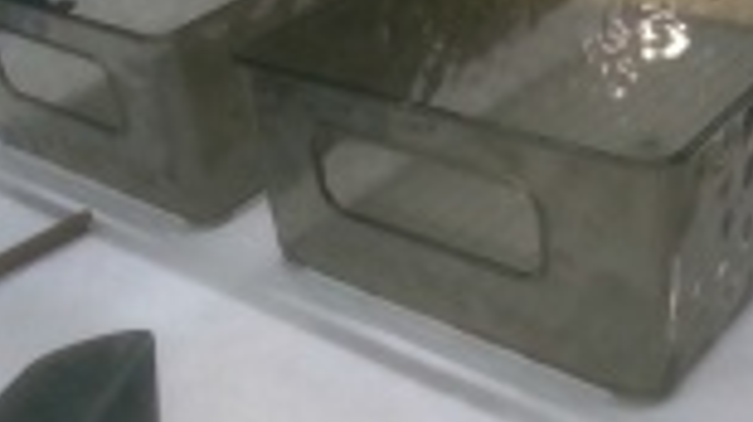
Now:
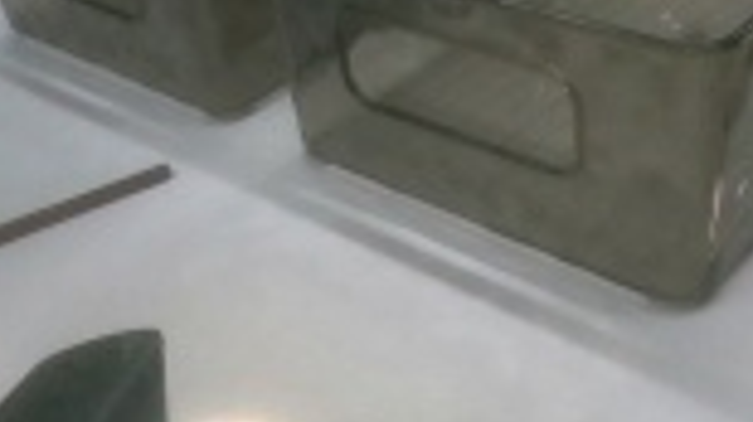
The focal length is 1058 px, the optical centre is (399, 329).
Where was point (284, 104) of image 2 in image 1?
[261, 211]
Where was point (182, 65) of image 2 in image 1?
[163, 174]
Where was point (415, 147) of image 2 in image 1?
[388, 252]
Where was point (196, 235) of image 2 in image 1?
[178, 337]
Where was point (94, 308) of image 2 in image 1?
hidden
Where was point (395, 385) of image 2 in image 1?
out of view
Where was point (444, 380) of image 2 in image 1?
out of view
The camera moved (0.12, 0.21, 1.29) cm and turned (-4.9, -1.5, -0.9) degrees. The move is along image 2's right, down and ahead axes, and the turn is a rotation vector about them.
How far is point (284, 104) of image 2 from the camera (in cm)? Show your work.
In image 1: (261, 211)
Lens distortion: small
Corrected for the turn = (261, 211) rotated by (4.9, 1.5, 0.9) degrees = (290, 117)
Disparity in y = 117 − 104 = 13 px
Pixels from centre = 117 − 329 = -212 px
Depth = (focal length × move down − pixels from centre × move ahead) ÷ disparity = (1058 × 0.21 − (-212) × 1.29) ÷ 13 = (222.18 − (-273.48)) ÷ 13 = 495.66 ÷ 13 = 38.1 cm
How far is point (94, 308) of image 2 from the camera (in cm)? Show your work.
In image 1: hidden, so can't triangulate
Estimated depth ≈ 31.0 cm
